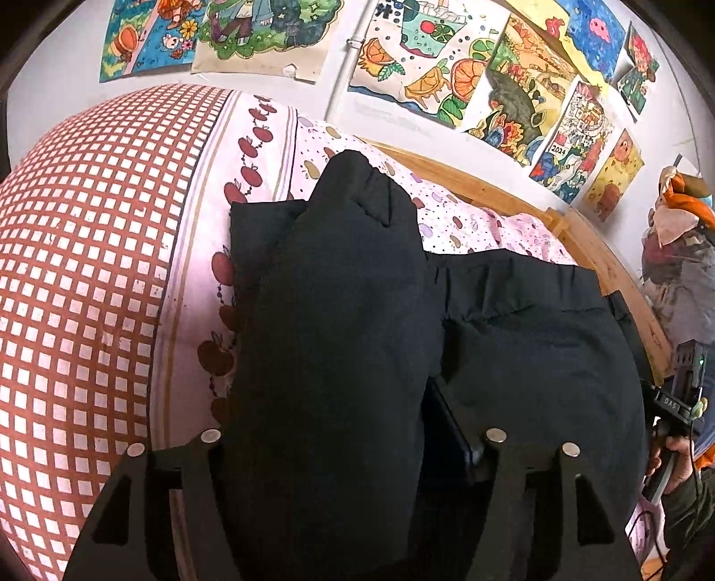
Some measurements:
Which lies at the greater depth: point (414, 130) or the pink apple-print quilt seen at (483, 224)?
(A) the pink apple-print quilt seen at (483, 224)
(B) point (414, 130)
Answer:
(B) point (414, 130)
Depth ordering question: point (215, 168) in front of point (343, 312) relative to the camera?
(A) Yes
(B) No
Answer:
(B) No
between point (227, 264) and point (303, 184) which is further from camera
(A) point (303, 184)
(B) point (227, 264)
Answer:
(A) point (303, 184)
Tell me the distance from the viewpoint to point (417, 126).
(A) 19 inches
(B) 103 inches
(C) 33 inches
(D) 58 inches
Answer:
(A) 19 inches
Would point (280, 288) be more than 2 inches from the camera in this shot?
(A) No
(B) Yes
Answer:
(B) Yes
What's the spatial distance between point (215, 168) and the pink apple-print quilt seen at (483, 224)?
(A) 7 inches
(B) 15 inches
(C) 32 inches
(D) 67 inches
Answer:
(B) 15 inches
